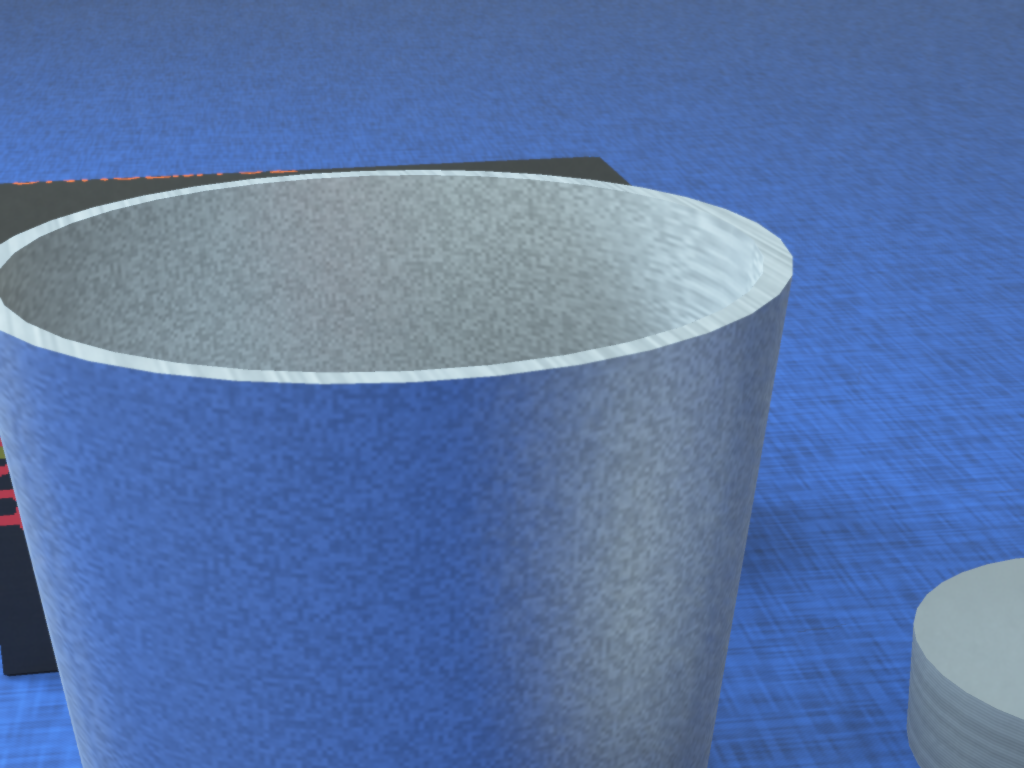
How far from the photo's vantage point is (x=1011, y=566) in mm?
316

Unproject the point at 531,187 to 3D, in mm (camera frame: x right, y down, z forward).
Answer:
(2, -25, 228)

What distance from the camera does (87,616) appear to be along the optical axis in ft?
0.578

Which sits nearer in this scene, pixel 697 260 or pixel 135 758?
pixel 135 758

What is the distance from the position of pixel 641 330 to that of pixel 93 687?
79 mm

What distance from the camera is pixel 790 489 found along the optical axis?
40.1 centimetres

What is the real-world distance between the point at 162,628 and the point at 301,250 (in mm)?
73

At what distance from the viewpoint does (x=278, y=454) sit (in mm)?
156

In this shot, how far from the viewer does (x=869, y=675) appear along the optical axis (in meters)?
0.319

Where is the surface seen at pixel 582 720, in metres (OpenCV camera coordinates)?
(0.007, 0.032, 0.174)

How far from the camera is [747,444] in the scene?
18.1 centimetres

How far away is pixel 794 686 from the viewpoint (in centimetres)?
31.5

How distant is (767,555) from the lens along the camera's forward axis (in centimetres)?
36.8

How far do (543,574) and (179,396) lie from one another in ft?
0.119

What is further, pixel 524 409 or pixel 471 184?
pixel 471 184

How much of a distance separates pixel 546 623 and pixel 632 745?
0.070 ft

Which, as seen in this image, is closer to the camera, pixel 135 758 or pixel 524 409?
pixel 524 409

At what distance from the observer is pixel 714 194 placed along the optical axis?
67.9 centimetres

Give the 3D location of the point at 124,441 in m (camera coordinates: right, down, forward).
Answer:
(-0.034, 0.005, 0.161)

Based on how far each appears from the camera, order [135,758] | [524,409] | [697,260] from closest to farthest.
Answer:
[524,409]
[135,758]
[697,260]

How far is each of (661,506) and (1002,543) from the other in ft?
0.725

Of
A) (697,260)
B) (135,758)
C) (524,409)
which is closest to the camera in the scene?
(524,409)

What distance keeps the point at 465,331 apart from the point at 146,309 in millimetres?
41
